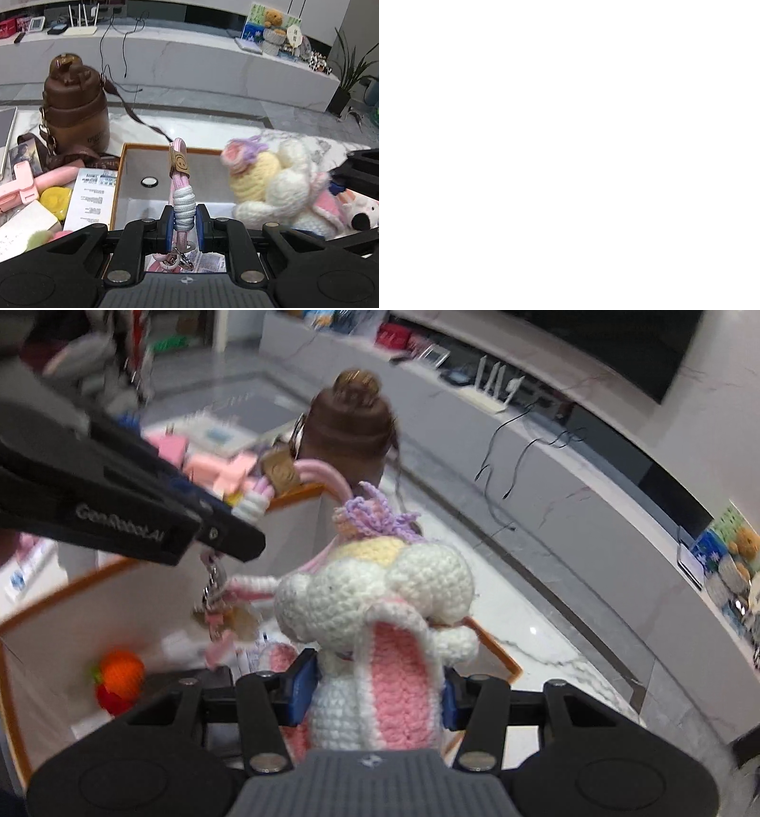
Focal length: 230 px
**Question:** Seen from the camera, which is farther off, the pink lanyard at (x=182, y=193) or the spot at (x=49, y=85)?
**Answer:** spot at (x=49, y=85)

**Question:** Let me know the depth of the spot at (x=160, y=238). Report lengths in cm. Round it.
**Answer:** 9

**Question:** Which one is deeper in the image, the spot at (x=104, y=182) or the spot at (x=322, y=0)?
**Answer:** spot at (x=322, y=0)

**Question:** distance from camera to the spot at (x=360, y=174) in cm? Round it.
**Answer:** 15

